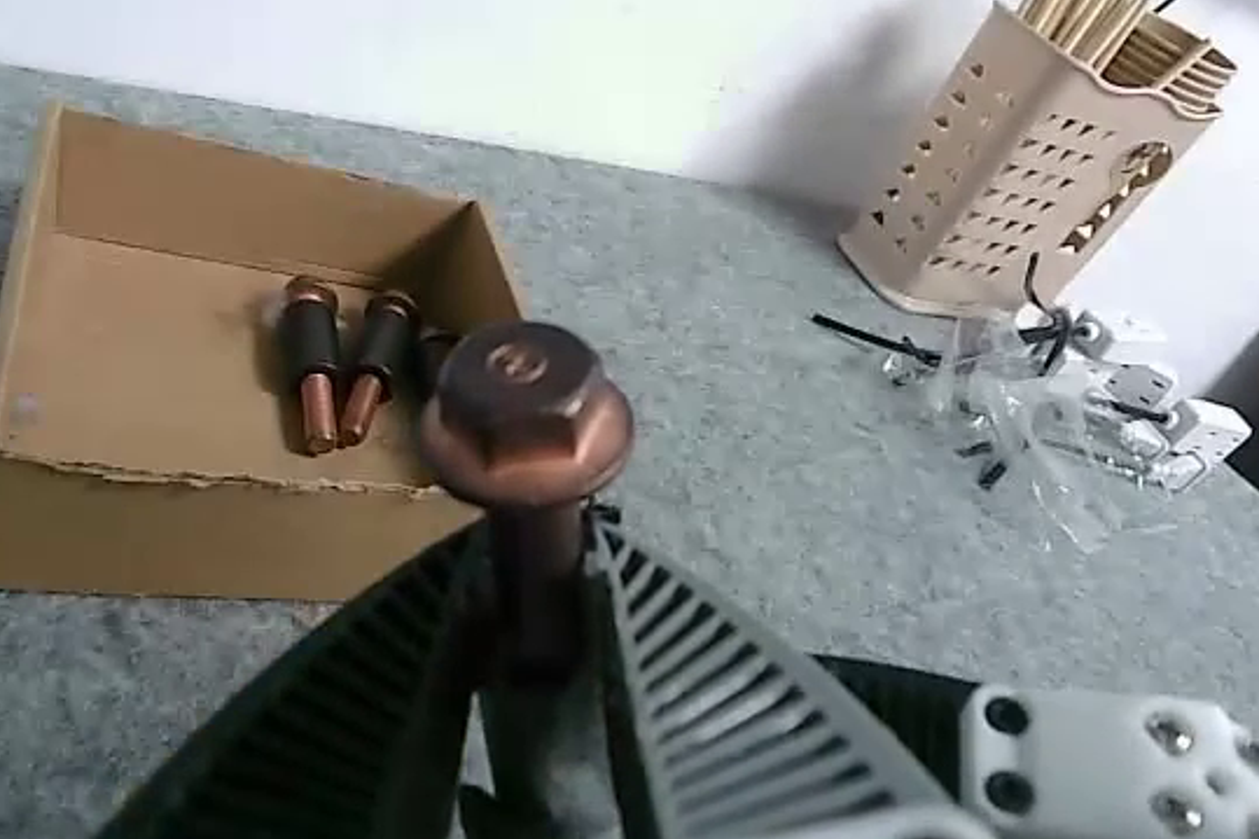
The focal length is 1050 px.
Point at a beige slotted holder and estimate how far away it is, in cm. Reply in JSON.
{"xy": [1038, 122], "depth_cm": 50.2}
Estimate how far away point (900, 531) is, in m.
0.410
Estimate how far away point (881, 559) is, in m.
0.393
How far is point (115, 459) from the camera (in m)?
0.287
